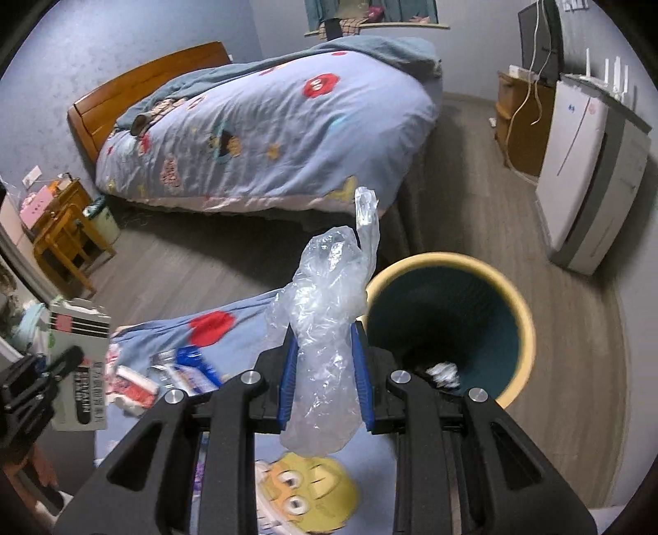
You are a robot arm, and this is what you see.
Q1. Find a cloth-covered table and give the pixel.
A1. (x=247, y=317)

